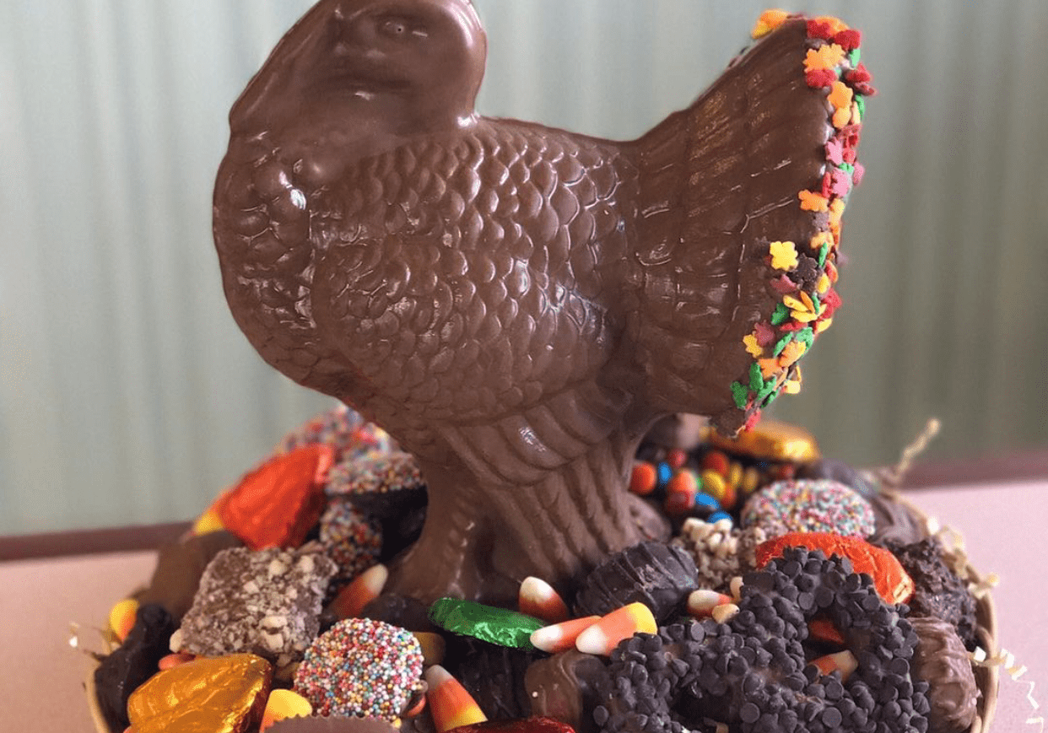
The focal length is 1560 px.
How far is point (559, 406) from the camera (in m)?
0.403
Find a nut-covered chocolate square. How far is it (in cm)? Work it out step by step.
Pixel: (256, 604)
Edge pixels: (173, 638), (337, 568)
Span in pixels = √((337 − 173)² + (638 − 568)²) = 178 px
Physical span ≈ 4.8 cm
Distance = focal length × physical span ÷ span in pixels = 1560 × 4.8 ÷ 178 = 42.1 cm
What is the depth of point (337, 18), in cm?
38.6
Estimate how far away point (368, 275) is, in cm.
38.7
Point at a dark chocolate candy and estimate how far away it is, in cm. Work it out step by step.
Pixel: (640, 581)
Edge pixels: (575, 595), (695, 568)
Span in pixels = √((695 − 575)² + (595 − 568)²) = 123 px
Physical span ≈ 3.2 cm
Distance = focal length × physical span ÷ span in pixels = 1560 × 3.2 ÷ 123 = 40.6 cm
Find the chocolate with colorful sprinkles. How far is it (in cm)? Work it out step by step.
Pixel: (360, 671)
Edge pixels: (294, 681), (421, 659)
Span in pixels = √((421 − 294)² + (681 − 659)²) = 129 px
Physical span ≈ 3.2 cm
Distance = focal length × physical span ÷ span in pixels = 1560 × 3.2 ÷ 129 = 38.7 cm
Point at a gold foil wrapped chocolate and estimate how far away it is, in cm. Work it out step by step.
Pixel: (770, 443)
Edge pixels: (710, 439), (818, 445)
Span in pixels = √((818 − 710)² + (445 − 439)²) = 108 px
Physical span ≈ 3.6 cm
Distance = focal length × physical span ÷ span in pixels = 1560 × 3.6 ÷ 108 = 52.0 cm
